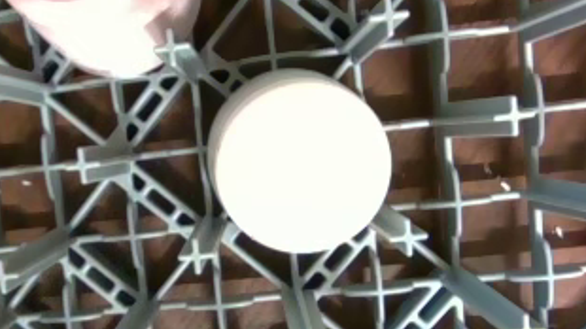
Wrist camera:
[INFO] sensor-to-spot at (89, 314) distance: 294 mm.
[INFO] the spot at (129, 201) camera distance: 293 mm.
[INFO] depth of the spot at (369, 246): 305 mm.
